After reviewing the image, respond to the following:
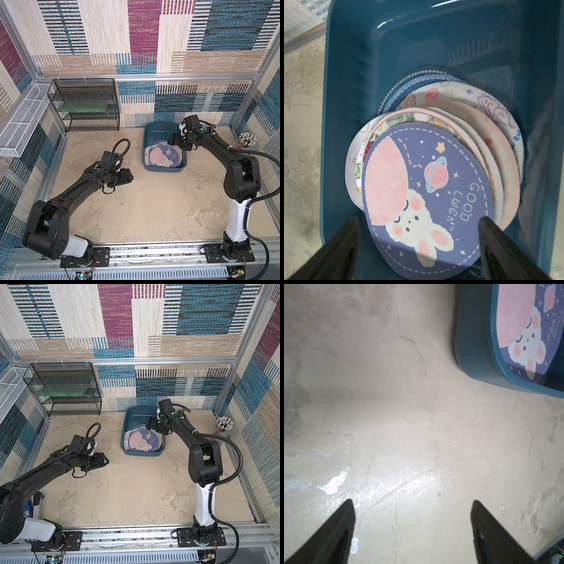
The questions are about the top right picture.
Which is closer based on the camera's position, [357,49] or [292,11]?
[357,49]

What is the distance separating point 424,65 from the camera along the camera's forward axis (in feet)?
0.73

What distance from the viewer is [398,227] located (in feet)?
0.67

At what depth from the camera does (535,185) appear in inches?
5.24

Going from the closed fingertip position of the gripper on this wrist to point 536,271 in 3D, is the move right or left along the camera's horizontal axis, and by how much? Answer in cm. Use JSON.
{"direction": "right", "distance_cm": 4.5}

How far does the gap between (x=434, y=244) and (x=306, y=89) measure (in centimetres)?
39.4

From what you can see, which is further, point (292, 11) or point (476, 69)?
point (292, 11)

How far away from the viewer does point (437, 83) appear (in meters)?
0.21

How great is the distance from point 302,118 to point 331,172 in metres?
0.22

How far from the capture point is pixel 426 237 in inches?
7.40

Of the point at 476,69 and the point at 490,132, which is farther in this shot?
the point at 476,69

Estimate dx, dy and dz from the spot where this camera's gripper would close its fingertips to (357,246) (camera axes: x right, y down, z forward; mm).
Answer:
(-38, 10, -1)

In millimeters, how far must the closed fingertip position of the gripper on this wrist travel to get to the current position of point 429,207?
92

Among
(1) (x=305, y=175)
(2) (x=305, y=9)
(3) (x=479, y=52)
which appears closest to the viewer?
(3) (x=479, y=52)

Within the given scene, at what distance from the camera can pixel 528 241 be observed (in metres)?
0.14

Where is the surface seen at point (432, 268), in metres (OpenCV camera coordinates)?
(0.009, 0.141, 0.186)

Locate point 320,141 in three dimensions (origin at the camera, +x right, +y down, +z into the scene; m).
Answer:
(-0.224, 0.003, 0.331)

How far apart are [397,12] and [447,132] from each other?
0.611ft

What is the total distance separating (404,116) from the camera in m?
0.20

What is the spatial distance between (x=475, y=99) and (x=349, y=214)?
24.6cm

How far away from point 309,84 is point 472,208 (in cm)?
40.6

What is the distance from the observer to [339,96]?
0.22 metres

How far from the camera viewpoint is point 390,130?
201 mm

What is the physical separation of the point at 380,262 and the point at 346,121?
0.19 m

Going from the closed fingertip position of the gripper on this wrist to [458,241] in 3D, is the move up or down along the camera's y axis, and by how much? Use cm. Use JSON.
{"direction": "down", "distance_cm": 5.4}

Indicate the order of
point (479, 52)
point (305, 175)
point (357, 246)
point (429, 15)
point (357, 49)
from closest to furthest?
point (357, 246), point (479, 52), point (429, 15), point (357, 49), point (305, 175)

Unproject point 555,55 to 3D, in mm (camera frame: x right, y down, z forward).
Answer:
(92, -56, 113)
